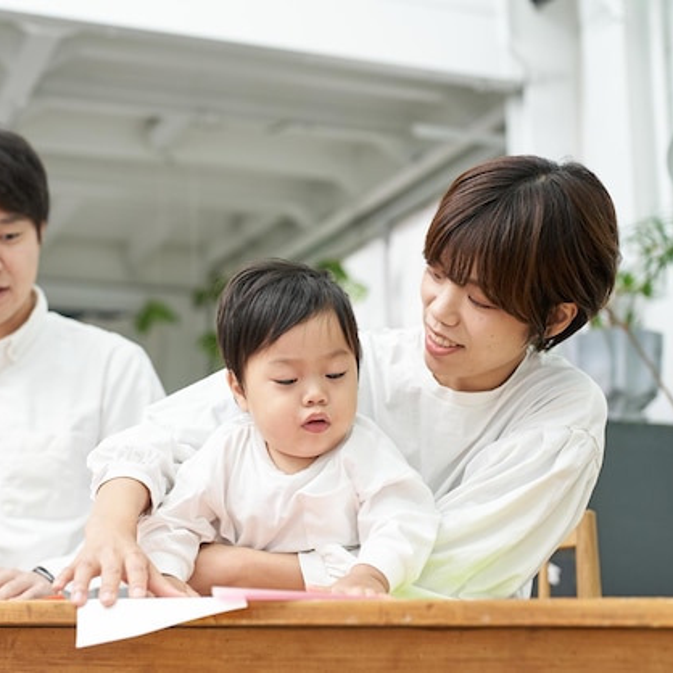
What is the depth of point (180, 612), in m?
0.912
